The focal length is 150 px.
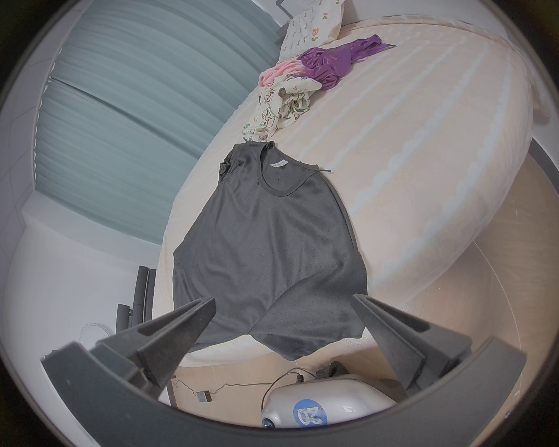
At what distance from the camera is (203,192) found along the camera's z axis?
619 millimetres

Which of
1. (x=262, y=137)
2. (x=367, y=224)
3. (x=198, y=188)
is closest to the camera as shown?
(x=367, y=224)

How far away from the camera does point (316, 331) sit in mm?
144

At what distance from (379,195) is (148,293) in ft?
8.517

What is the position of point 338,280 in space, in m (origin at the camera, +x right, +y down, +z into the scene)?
(0.062, 0.059, 0.146)

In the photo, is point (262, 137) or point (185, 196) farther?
point (185, 196)

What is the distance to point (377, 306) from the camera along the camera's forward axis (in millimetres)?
66

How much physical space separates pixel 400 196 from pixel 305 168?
0.495 ft

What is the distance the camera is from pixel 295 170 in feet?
0.840

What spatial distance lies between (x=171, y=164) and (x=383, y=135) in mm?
1958

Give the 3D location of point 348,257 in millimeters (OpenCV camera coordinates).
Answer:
(72, 36, 148)

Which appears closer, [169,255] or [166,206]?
[169,255]

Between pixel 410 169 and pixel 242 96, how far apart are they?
1700mm

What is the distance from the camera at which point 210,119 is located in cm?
126.2

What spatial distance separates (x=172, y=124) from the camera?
1152 millimetres

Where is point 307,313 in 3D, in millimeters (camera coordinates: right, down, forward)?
(31, 99, 149)

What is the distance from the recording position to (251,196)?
1.032 ft

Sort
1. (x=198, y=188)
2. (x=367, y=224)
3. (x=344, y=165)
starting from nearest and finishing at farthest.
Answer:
(x=367, y=224) → (x=344, y=165) → (x=198, y=188)

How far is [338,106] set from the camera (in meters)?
0.242

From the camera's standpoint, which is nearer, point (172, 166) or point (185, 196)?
point (185, 196)

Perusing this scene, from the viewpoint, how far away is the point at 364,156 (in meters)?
0.173

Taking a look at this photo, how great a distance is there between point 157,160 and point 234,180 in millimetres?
1661
